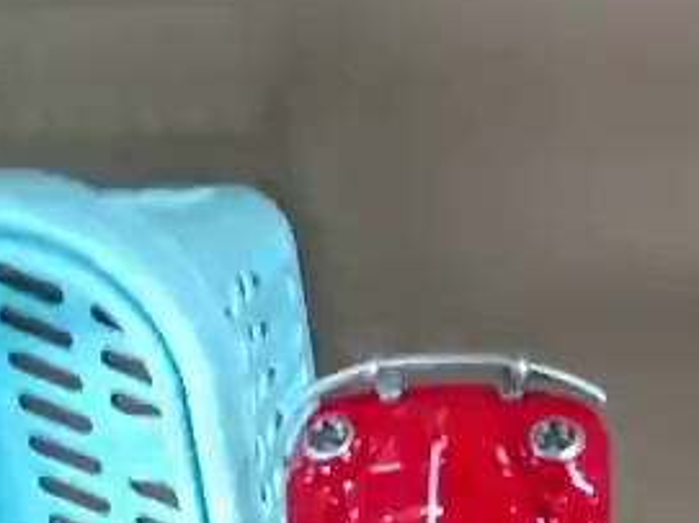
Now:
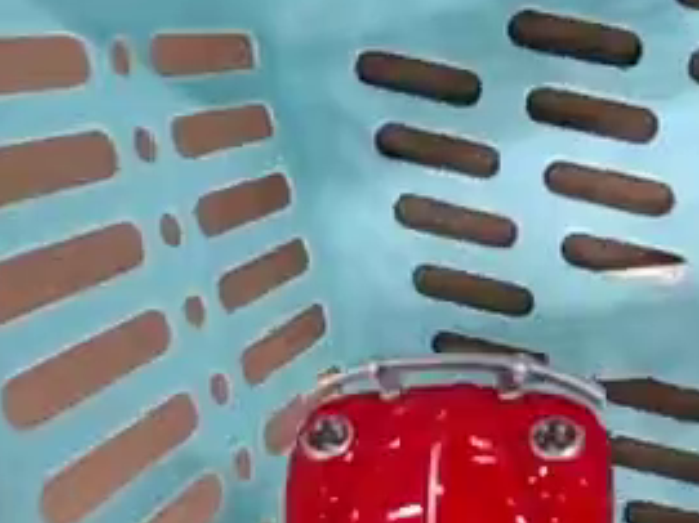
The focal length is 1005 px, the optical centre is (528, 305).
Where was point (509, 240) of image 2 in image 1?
[78, 388]
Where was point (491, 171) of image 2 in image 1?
[68, 345]
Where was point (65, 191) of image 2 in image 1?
out of view
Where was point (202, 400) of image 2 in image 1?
out of view
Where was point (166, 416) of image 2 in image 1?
out of view
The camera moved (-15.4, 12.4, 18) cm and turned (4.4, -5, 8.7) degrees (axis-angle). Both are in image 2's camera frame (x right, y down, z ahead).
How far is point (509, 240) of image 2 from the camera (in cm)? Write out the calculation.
In image 1: (78, 388)
Lens distortion: small
With the camera's turn undone = (78, 388) rotated by (-4.4, 5, -8.7) degrees = (198, 521)
Disparity in x = 198 - 509 = -311 px
Pixels from centre = 198 - 528 = -330 px
Depth = (focal length * move right - pixels from centre * move ahead) / disparity = (1005 * (-15.4) - (-330) * 18) / (-311) = (-15477 - (-5940)) / (-311) = -9537 / (-311) = 30.7 cm
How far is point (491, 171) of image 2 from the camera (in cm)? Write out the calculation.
In image 1: (68, 345)
Lens distortion: small
With the camera's turn undone = (68, 345) rotated by (-4.4, 5, -8.7) degrees = (183, 481)
Disparity in y = 481 - 171 = 310 px
Pixels from centre = 481 - 305 = 176 px
Depth = (focal length * move down - pixels from centre * move ahead) / disparity = (1005 * 12.4 - 176 * 18) / 310 = (12462 - 3168) / 310 = 9294 / 310 = 30.0 cm
